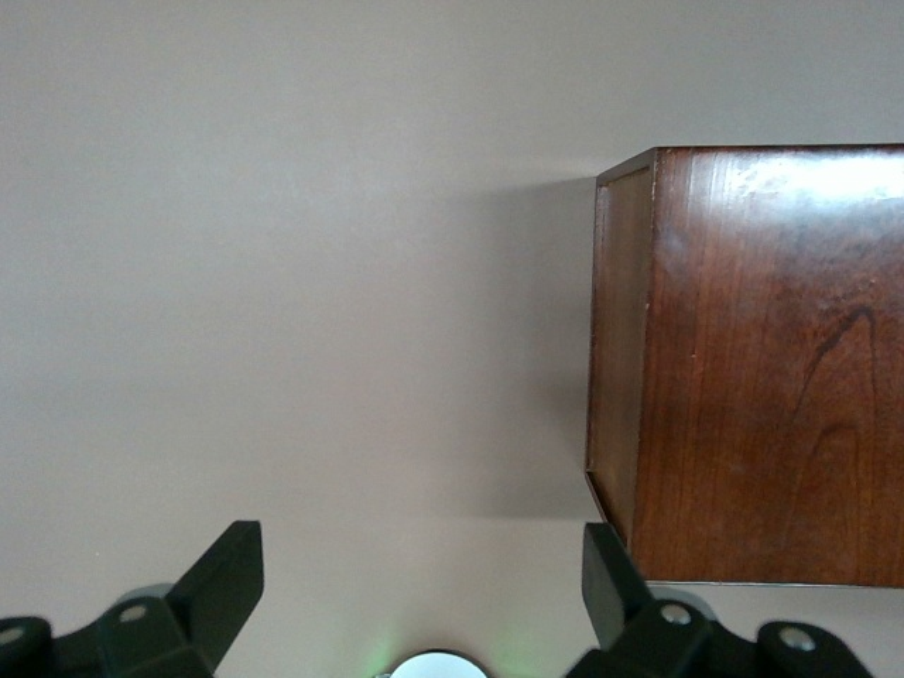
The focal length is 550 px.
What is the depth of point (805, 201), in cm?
38.3
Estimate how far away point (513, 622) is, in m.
0.699
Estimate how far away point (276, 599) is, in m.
0.709
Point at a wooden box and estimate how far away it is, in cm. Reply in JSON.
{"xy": [745, 423], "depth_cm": 41.7}
